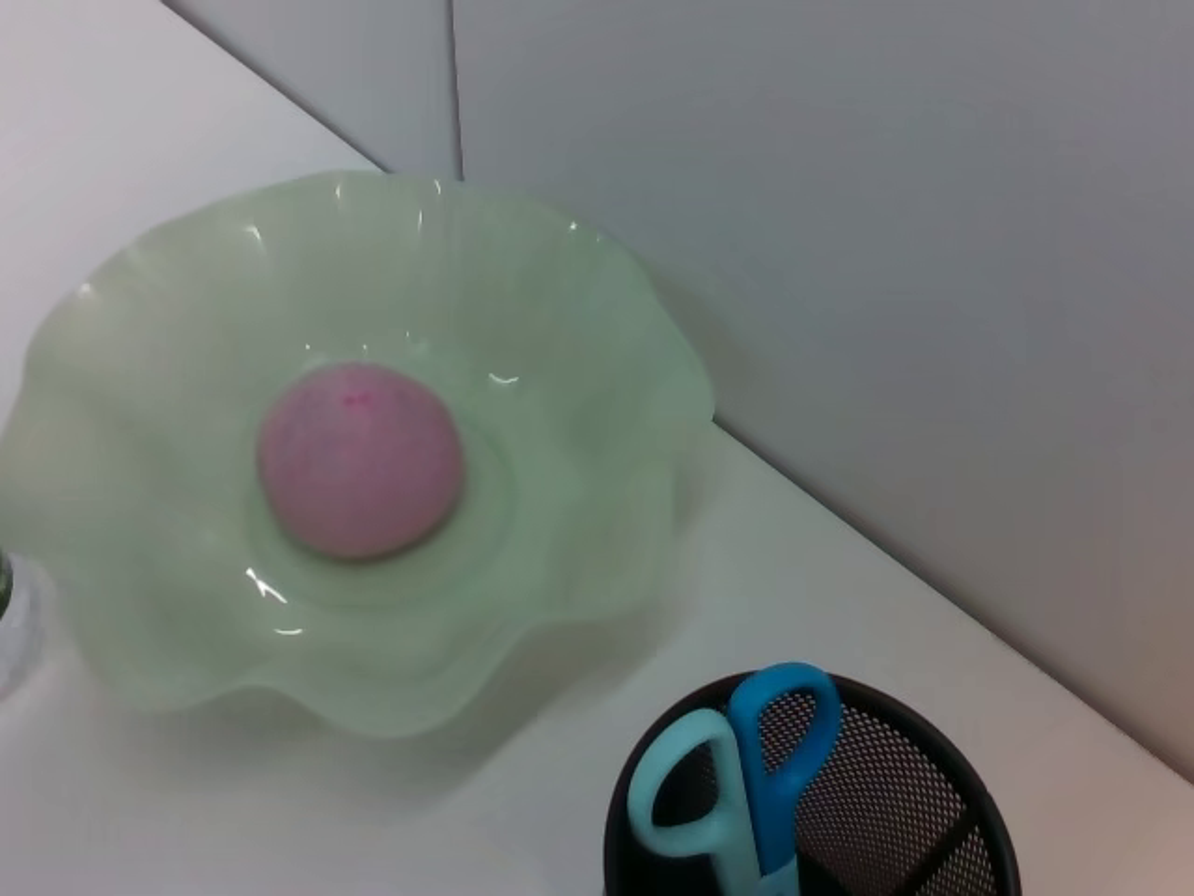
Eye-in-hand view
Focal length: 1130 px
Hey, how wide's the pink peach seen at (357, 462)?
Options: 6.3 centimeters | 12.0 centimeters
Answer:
6.3 centimeters
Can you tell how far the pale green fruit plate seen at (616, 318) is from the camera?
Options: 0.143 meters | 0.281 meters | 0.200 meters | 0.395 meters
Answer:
0.395 meters
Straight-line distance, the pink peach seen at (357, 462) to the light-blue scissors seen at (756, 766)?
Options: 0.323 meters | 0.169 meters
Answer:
0.169 meters
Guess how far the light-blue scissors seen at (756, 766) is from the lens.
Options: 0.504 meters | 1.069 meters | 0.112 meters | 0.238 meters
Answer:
0.238 meters
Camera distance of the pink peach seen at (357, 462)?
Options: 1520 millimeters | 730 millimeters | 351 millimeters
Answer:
351 millimeters
